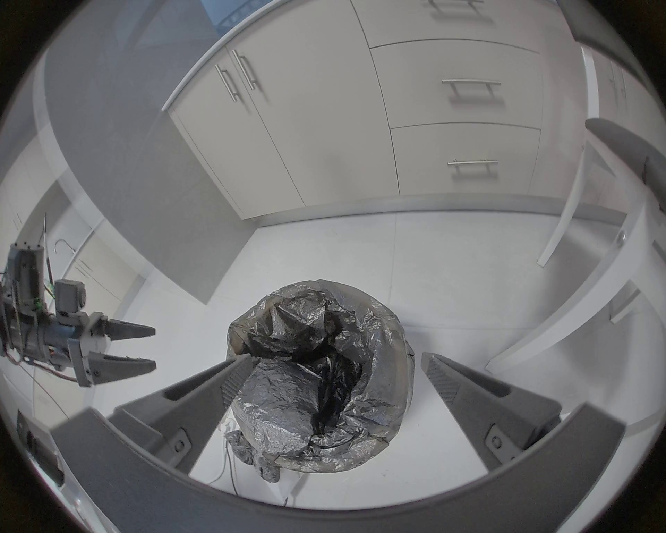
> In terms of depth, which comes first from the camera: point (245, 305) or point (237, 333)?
point (237, 333)
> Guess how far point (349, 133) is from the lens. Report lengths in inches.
17.6
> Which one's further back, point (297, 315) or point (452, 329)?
point (452, 329)
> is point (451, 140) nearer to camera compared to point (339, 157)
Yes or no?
yes
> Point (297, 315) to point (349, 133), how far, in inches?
20.0
